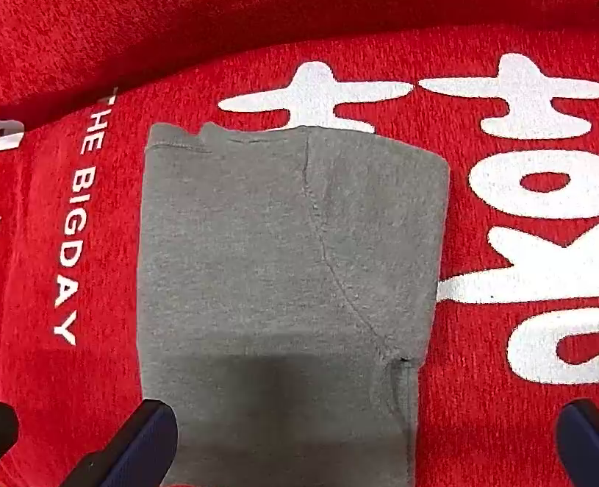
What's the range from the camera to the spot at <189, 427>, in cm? 31.7 centimeters
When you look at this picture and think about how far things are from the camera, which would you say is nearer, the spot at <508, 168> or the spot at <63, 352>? The spot at <508, 168>
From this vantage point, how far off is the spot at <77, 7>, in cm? 36.7 centimeters
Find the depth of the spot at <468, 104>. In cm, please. 37.7 centimeters
